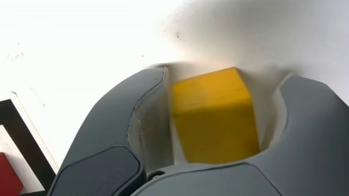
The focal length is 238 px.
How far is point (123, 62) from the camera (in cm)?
15.2
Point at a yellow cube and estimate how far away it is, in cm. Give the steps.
Position in the image: (216, 116)
Edge pixels: (176, 127), (254, 109)
Apparent size = sqrt((254 - 176)^2 + (127 - 109)^2) = 80 px
Physical size: about 3.9 cm
Distance = focal length * physical size / apparent size = 238 * 3.9 / 80 = 11.6 cm
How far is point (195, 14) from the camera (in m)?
0.137
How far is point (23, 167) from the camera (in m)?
0.196
